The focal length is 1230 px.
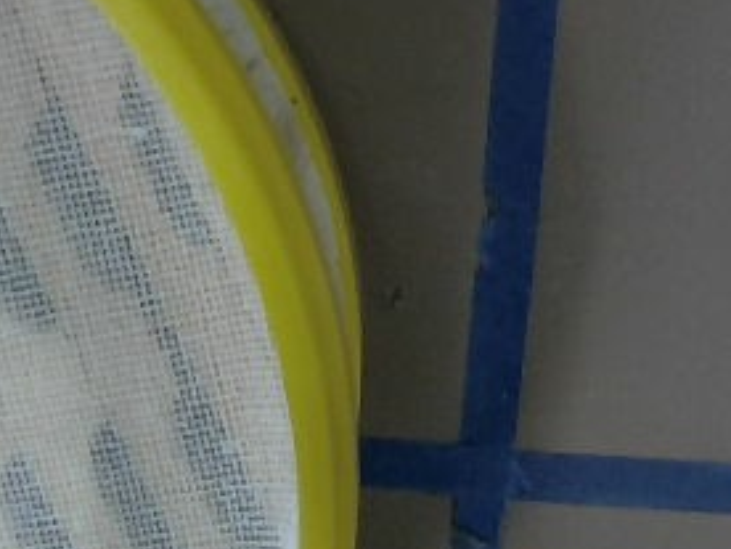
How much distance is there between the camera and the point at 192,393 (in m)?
0.194

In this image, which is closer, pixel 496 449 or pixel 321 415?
pixel 321 415

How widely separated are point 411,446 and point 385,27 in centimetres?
7.5

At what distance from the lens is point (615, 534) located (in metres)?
0.228

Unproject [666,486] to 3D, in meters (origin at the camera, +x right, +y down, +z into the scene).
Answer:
(0.054, 0.038, 0.225)

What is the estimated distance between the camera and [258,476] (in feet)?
0.643

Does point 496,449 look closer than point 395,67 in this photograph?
No

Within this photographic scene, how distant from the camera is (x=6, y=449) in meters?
0.198

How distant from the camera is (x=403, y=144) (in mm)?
207

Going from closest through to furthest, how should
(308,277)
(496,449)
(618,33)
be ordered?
(308,277) < (618,33) < (496,449)

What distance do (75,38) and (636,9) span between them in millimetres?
90

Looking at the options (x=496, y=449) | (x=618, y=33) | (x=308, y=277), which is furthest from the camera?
(x=496, y=449)

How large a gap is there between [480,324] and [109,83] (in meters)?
0.078

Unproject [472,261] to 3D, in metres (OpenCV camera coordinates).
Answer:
(0.018, -0.002, 0.213)

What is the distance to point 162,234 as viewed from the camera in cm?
18.6

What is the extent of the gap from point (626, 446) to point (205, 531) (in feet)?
0.251

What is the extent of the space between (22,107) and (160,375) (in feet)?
0.152

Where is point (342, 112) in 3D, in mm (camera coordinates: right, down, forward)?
(-4, -27, 206)

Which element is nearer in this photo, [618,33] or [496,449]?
[618,33]

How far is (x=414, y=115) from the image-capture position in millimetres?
206

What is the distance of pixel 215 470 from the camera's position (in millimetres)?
198

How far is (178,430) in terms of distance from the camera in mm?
196
